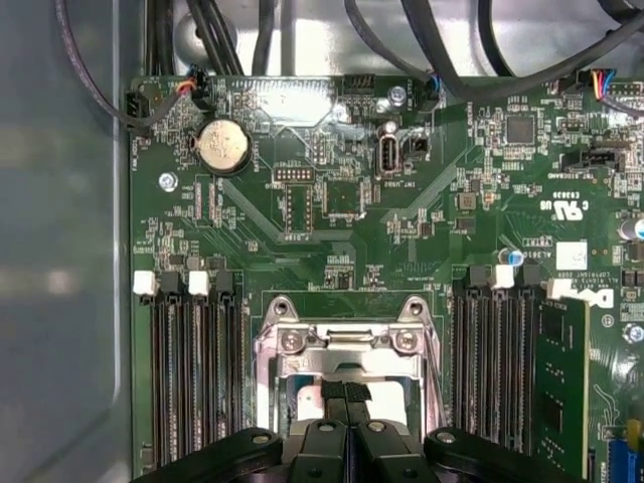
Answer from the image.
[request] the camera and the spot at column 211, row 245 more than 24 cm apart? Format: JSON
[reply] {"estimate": false}
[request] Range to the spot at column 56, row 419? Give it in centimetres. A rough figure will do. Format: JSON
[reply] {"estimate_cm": 12}
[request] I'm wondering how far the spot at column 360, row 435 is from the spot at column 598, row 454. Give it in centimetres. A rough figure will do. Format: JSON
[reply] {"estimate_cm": 13}
